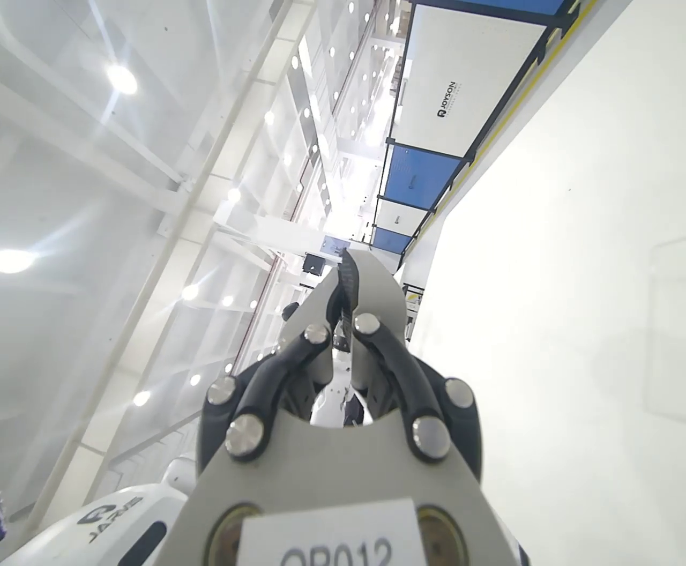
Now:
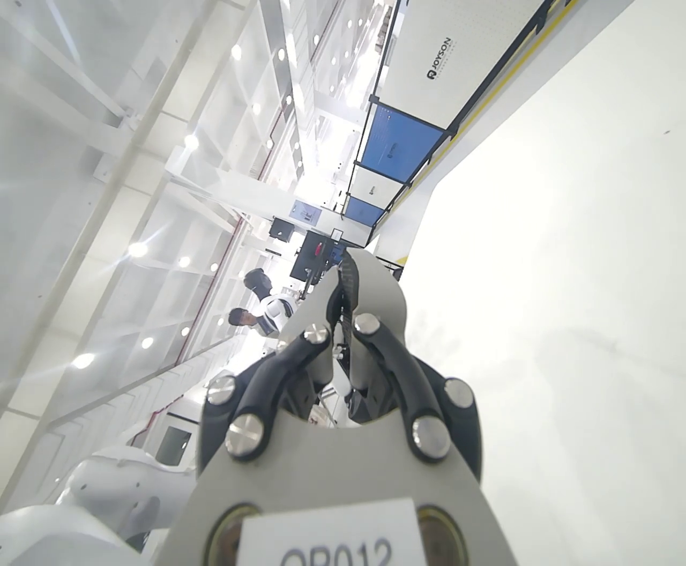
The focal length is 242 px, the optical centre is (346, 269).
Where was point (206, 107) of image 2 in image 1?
[245, 165]
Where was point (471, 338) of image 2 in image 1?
[475, 350]
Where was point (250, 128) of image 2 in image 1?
[282, 177]
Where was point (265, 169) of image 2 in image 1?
[296, 210]
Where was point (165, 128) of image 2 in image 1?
[213, 187]
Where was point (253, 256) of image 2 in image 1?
[288, 291]
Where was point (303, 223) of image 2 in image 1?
[333, 256]
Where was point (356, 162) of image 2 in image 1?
[379, 196]
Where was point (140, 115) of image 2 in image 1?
[194, 179]
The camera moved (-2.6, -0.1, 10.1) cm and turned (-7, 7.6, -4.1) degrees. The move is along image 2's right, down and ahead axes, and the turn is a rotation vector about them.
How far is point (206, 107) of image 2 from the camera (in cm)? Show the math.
Match in image 1: (245, 165)
Lens distortion: small
With the camera's turn undone = (245, 165) rotated by (7, -7.6, 4.1) degrees = (206, 109)
Shift in y = 109 - 107 = 2 px, too small to triangulate
Depth ≈ 573.0 cm
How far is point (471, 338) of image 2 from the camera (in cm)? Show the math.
Match in image 1: (475, 350)
Lens distortion: small
With the camera's turn undone = (475, 350) rotated by (7, -7.6, 4.1) degrees = (428, 322)
Shift in x = 428 - 471 = -43 px
Pixels from centre = 428 - 346 = 82 px
Depth = (focal length * move right - pixels from centre * move ahead) / shift = (242 * (-2.6) - 82 * 10.1) / (-43) = (-629.2 - 828.2) / (-43) = -1457.4 / (-43) = 33.9 cm
